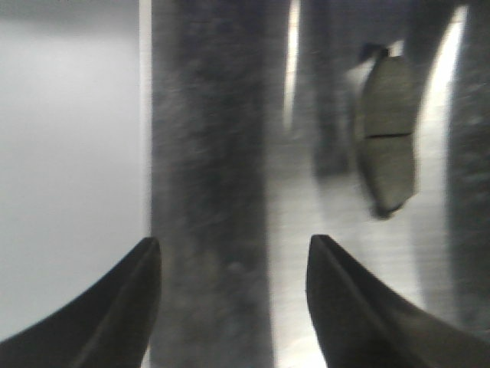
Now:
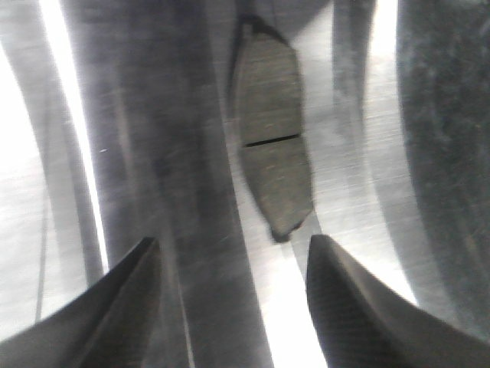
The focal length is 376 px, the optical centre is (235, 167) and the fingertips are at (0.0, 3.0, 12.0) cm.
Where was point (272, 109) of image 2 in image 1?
[392, 112]
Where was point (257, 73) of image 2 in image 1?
[383, 84]
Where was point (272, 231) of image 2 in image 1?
[377, 208]
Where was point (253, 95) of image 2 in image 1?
[378, 100]
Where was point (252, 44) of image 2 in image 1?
[381, 63]
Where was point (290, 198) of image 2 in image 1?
[400, 181]
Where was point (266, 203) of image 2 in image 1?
[380, 182]
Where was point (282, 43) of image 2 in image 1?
[405, 64]
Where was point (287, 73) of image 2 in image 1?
[407, 86]
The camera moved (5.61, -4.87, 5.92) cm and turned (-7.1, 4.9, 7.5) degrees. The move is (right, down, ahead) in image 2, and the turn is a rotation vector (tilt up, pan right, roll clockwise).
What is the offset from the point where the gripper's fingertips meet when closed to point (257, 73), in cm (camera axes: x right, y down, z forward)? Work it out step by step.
Same point in image 1: (383, 84)
Lens distortion: small
With the camera's turn undone = (383, 84) rotated by (7.1, -4.9, -7.5) degrees = (337, 20)
Parallax in x = 337 − 257 = 80 px
Pixels from centre = 337 − 235 = 102 px
Depth = (focal length × move right − pixels from centre × move ahead) ÷ parallax = (376 × 5.61 − 102 × 5.92) ÷ 80 = (2109.36 − 603.84) ÷ 80 = 1505.52 ÷ 80 = 18.8 cm
Right of the camera = (x − centre x) × depth ÷ focal length = (257 − 235) × 18.8 ÷ 376 = 1.1 cm
Down from the camera = (y − centre y) × depth ÷ focal length = (73 − 167) × 18.8 ÷ 376 = -4.7 cm
From the fingertips = (right, down, depth) − fingertips = (1.1, -4.7, 18.8) − (0.0, 3.0, 12.0) = (1.1, -7.7, 6.8) cm
Between the fingers? no
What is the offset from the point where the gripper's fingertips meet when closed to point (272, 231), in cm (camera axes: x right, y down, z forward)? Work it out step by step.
Same point in image 1: (377, 208)
Lens distortion: small
With the camera's turn undone = (377, 208) rotated by (7.1, -4.9, -7.5) degrees = (342, 145)
Parallax in y = 145 − 231 = -86 px
Pixels from centre = 145 − 167 = -22 px
Depth = (focal length × move down − pixels from centre × move ahead) ÷ parallax = (376 × (-4.87) − (-22) × 5.92) ÷ (-86) = (-1831.12 − (-130.24)) ÷ (-86) = -1700.88 ÷ (-86) = 19.8 cm
Right of the camera = (x − centre x) × depth ÷ focal length = (272 − 235) × 19.8 ÷ 376 = 1.9 cm
Down from the camera = (y − centre y) × depth ÷ focal length = (231 − 167) × 19.8 ÷ 376 = 3.4 cm
From the fingertips = (right, down, depth) − fingertips = (1.9, 3.4, 19.8) − (0.0, 3.0, 12.0) = (1.9, 0.4, 7.8) cm
Between the fingers? no
